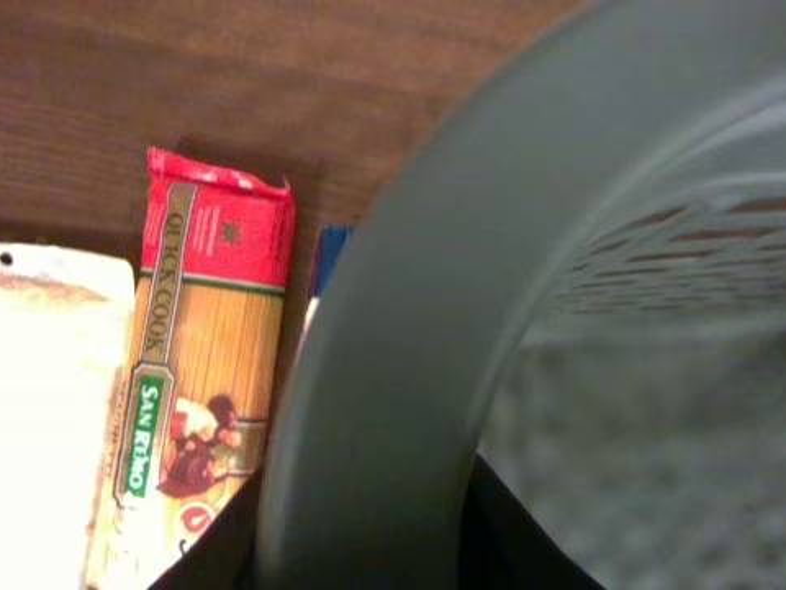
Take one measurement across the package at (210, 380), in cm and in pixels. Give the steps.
Real size ≈ 7.8 cm
Endpoints: (132, 369), (270, 390)
Size in the image = sqrt((270 - 132)^2 + (390 - 369)^2) = 140 px
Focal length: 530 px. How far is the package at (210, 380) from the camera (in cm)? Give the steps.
Depth = focal length * real size / size in the image = 530 * 7.8 / 140 = 29.5 cm
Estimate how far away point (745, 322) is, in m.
0.320
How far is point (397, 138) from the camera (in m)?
0.339
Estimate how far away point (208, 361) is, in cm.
29.8
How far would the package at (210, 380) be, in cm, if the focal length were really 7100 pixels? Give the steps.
Depth = focal length * real size / size in the image = 7100 * 7.8 / 140 = 395.6 cm
